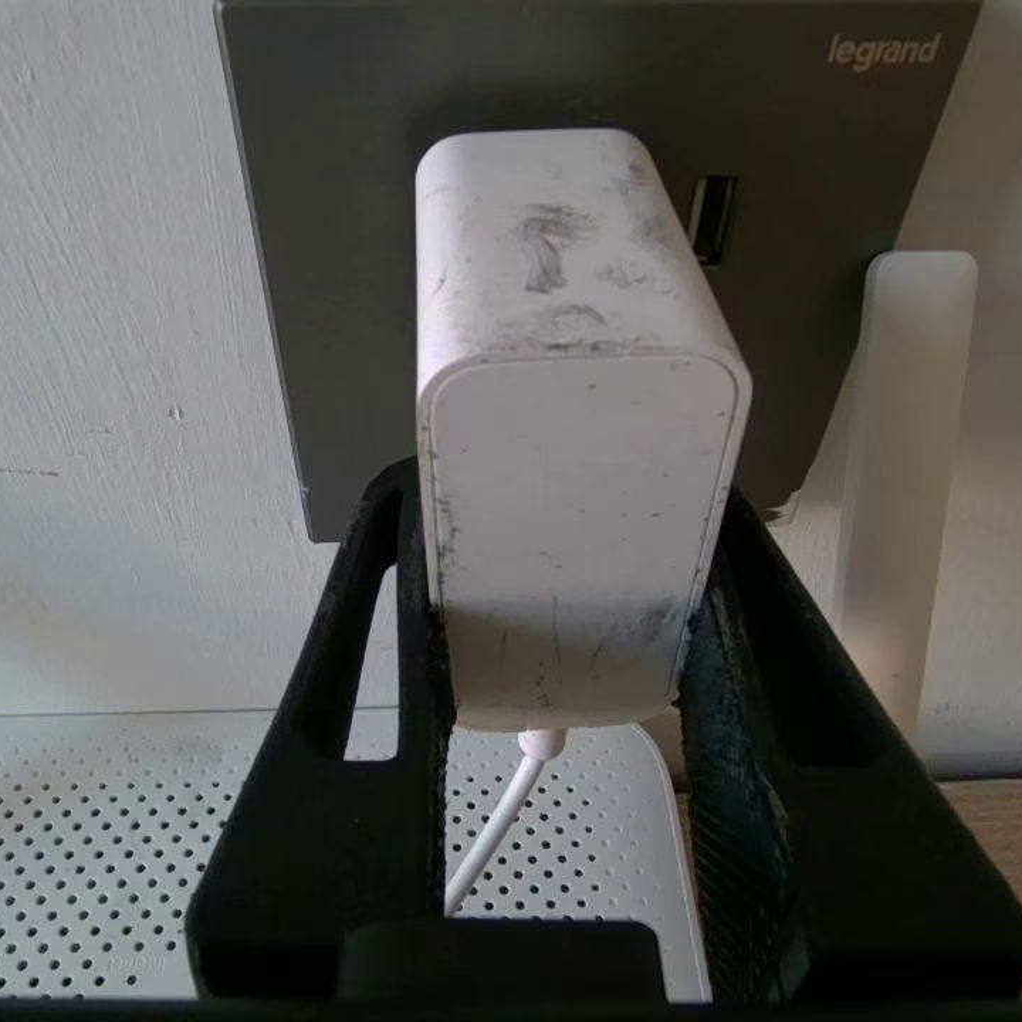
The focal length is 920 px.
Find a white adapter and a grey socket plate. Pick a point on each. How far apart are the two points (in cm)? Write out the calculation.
White adapter: at (581, 385), depth ≈ 8.5 cm
Grey socket plate: at (366, 80), depth ≈ 11.3 cm
Gap across the image ≈ 4.8 cm
Depth gap = 11.3 − 8.5 = 2.8 cm
Total distance = √(gap across the image² + depth gap²) = √(4.8² + 2.8²) = 5.6 cm
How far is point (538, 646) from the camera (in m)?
0.108
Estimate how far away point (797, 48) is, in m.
0.111
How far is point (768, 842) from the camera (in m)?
0.074
